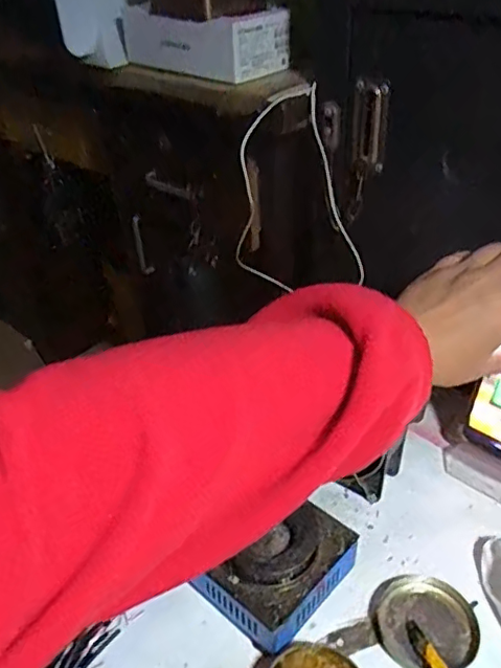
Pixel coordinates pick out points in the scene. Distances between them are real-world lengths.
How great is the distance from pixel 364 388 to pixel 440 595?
20.9cm

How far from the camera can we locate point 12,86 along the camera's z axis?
95.0 cm

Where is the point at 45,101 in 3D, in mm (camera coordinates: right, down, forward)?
(-339, -385, 975)

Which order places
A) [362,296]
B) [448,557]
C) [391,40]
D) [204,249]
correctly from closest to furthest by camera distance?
[362,296] < [448,557] < [391,40] < [204,249]

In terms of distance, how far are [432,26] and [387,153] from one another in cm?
11.0

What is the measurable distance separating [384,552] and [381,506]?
0.143ft

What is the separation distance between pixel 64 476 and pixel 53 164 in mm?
924

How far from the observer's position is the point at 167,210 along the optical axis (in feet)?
2.889

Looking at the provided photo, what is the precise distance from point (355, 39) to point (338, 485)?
39.4cm

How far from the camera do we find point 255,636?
0.385 metres

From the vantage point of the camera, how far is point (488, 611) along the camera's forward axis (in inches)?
16.20

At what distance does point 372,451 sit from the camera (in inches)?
12.78

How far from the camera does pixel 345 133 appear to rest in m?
0.564

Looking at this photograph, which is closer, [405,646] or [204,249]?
[405,646]

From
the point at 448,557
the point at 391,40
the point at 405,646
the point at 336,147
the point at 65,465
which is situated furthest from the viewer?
the point at 336,147

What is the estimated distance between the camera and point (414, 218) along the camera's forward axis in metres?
0.554

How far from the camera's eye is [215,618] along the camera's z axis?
40.2cm

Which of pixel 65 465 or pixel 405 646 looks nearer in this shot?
pixel 65 465

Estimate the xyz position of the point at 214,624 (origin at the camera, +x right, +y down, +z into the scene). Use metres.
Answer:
(-0.025, 0.200, 0.401)

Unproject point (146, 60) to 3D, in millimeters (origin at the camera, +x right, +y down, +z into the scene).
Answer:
(-116, -306, 660)

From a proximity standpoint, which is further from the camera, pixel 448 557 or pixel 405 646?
pixel 448 557

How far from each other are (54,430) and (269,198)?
49.6 centimetres

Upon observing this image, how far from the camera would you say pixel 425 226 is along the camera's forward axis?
1.809 ft
